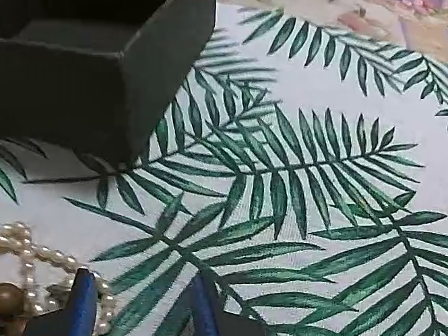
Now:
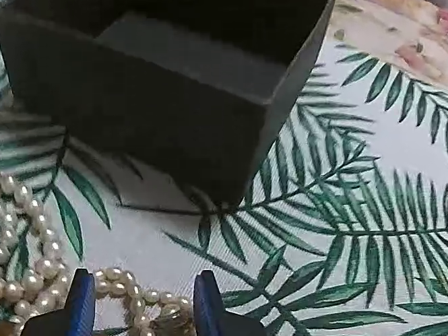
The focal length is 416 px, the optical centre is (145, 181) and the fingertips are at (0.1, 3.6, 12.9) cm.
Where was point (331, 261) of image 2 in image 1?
[233, 201]
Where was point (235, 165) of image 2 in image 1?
[115, 124]
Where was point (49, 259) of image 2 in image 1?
out of view
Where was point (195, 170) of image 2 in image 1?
[86, 138]
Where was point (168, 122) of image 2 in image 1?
[50, 96]
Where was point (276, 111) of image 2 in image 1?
[140, 65]
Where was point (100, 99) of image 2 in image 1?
[1, 92]
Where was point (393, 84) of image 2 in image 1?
[299, 34]
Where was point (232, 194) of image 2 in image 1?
[125, 154]
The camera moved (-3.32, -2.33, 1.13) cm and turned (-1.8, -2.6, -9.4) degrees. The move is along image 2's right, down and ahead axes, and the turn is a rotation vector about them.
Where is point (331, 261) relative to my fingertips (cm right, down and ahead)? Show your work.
Same point in image 1: (233, 201)
Lens distortion: too large to triangulate
Estimated depth ≈ 15.3 cm
Right of the camera ≈ 7.5 cm
Down from the camera ≈ 3.2 cm
From the fingertips = (right, down, depth) − fingertips = (7.5, 3.2, 15.3) − (0.1, 3.6, 12.9) = (7.4, -0.4, 2.4) cm
Would the fingertips close on that exact spot? no
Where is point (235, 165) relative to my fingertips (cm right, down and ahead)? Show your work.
Same point in image 1: (115, 124)
Lens distortion: small
With the camera's turn undone = (115, 124) rotated by (1.8, 2.6, 9.4) degrees = (145, 108)
Parallax in x = 145 − 235 = -90 px
Pixels from centre = 145 − 145 = 0 px
Depth = (focal length × move right − pixels from centre × move ahead) ÷ parallax = (416 × (-3.32) − 0 × 1.13) ÷ (-90) = (-1381.12 − 0) ÷ (-90) = -1381.12 ÷ (-90) = 15.3 cm
Right of the camera = (x − centre x) × depth ÷ focal length = (235 − 145) × 15.3 ÷ 416 = 3.3 cm
Down from the camera = (y − centre y) × depth ÷ focal length = (165 − 181) × 15.3 ÷ 416 = -0.6 cm
From the fingertips = (right, down, depth) − fingertips = (3.3, -0.6, 15.3) − (0.1, 3.6, 12.9) = (3.2, -4.2, 2.4) cm
Would the fingertips close on that exact spot? no
